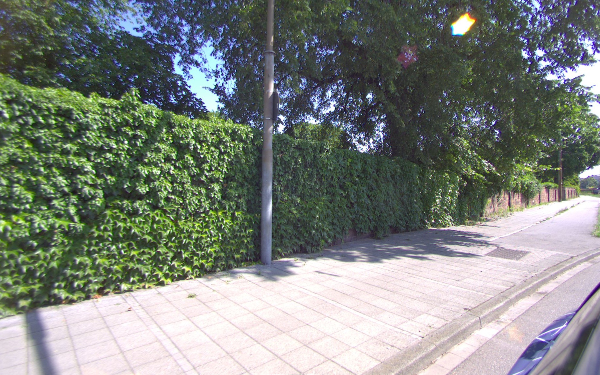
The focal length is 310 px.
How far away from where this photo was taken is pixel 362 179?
8.40 metres

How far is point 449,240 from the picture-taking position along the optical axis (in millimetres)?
8023

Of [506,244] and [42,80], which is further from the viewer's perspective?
[506,244]

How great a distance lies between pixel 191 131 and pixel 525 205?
27722mm

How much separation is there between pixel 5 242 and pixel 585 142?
6153cm

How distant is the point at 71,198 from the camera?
3.74m

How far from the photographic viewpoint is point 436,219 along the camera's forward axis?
1092 centimetres

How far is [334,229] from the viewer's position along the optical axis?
7399 millimetres

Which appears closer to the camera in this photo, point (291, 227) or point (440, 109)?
point (291, 227)

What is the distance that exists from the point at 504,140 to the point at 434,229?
128 inches

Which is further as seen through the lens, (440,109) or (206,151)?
(440,109)

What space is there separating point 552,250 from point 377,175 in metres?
4.26

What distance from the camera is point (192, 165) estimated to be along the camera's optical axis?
482 cm

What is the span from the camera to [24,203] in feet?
11.4

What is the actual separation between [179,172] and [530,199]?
29788 mm

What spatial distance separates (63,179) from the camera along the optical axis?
11.9ft

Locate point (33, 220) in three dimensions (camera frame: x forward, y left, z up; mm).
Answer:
(3475, 2937, -393)

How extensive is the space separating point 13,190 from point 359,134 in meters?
18.4

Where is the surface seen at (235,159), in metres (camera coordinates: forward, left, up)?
(5.40, 1.05, 0.42)

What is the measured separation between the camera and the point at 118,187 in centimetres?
410

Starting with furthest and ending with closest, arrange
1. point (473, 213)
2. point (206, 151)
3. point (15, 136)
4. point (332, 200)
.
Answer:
point (473, 213) > point (332, 200) > point (206, 151) > point (15, 136)

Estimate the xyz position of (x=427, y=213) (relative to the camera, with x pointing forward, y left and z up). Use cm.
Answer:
(1056, -446, -97)

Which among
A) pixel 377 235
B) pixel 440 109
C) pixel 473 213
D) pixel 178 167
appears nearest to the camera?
pixel 178 167
